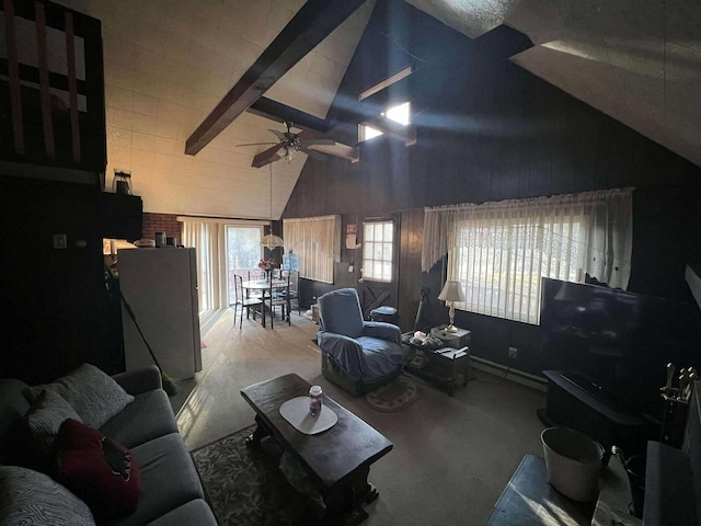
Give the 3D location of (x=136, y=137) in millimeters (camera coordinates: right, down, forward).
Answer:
(-3027, -1773, 3850)

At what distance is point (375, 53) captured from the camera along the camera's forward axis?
4.14m

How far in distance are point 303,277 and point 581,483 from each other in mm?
5328

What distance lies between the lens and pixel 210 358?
11.9 ft

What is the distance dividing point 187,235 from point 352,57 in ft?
14.7

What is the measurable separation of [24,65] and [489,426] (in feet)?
14.1

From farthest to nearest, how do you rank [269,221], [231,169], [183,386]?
[269,221], [231,169], [183,386]

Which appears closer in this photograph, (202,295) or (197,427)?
(197,427)

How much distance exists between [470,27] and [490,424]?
3.35 meters

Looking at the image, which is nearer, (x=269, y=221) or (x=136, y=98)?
(x=136, y=98)

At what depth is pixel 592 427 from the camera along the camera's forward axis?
1981 mm

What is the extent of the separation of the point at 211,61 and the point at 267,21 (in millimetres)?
841

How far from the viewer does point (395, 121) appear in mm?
3846

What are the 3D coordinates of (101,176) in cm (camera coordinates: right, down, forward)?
(-223, -77, 244)

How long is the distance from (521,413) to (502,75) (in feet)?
11.5

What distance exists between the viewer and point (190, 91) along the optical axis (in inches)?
142

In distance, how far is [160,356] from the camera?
2990 millimetres

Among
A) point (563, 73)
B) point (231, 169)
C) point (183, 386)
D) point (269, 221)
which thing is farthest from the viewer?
point (269, 221)

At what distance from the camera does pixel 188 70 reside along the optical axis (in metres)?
3.38

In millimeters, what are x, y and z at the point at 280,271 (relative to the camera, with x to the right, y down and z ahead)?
(-1595, 188, 6246)

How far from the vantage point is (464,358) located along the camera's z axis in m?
2.94

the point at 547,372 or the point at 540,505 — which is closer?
the point at 540,505

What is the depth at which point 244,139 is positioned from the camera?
15.2ft
